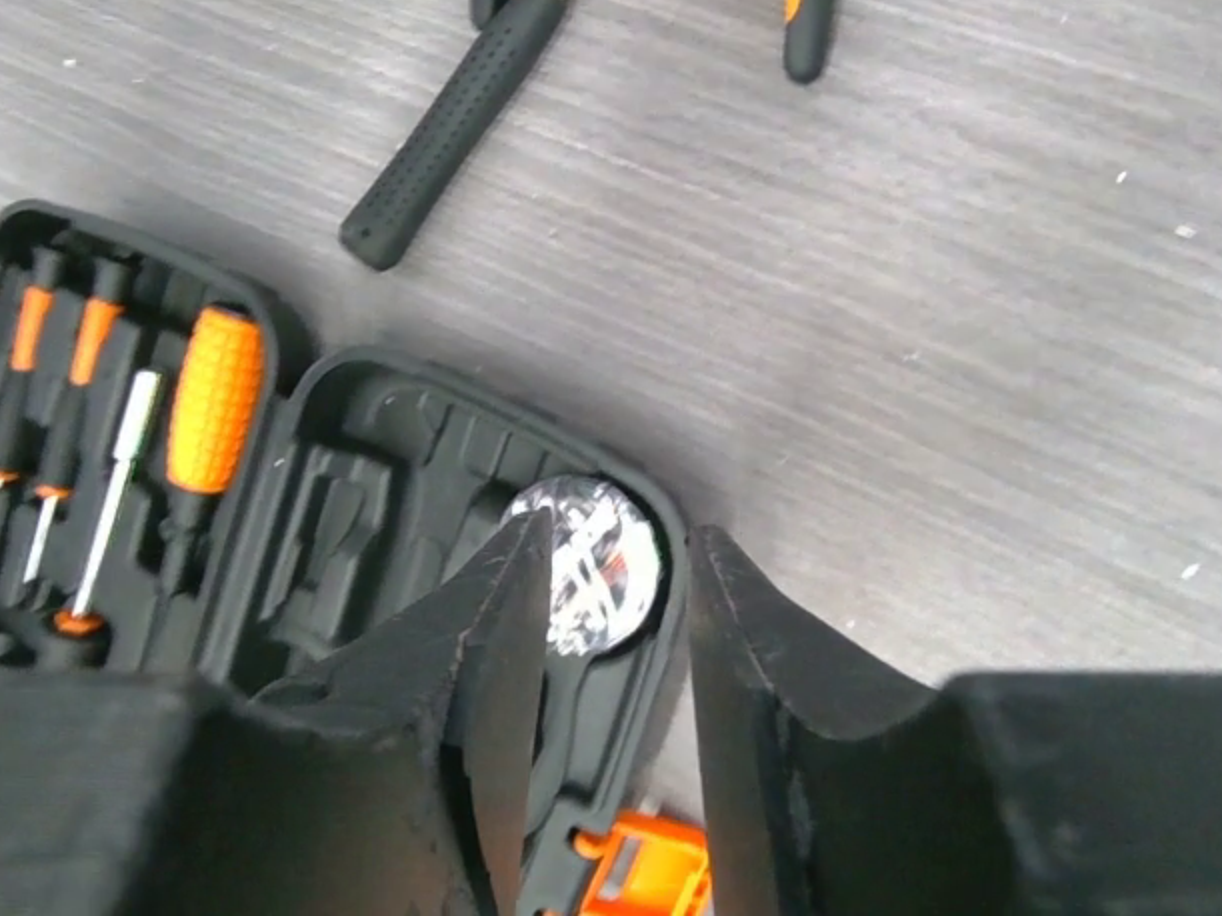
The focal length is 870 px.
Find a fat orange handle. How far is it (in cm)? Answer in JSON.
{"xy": [219, 391], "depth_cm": 28.7}
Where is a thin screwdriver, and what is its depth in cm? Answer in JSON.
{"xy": [113, 277], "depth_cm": 30.8}
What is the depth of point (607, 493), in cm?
25.1
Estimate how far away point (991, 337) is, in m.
0.245
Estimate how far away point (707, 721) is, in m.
0.117
